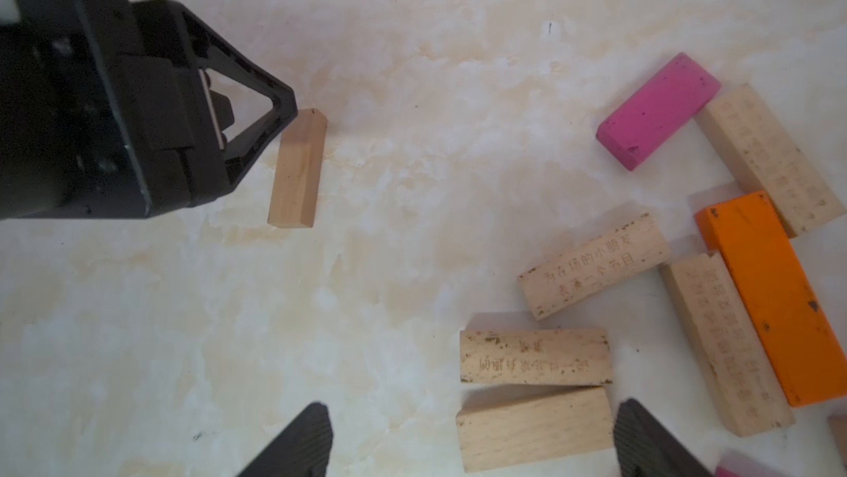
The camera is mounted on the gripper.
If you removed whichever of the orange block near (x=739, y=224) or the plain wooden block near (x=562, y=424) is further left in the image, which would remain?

the orange block

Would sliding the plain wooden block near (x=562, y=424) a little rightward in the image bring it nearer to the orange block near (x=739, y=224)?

yes

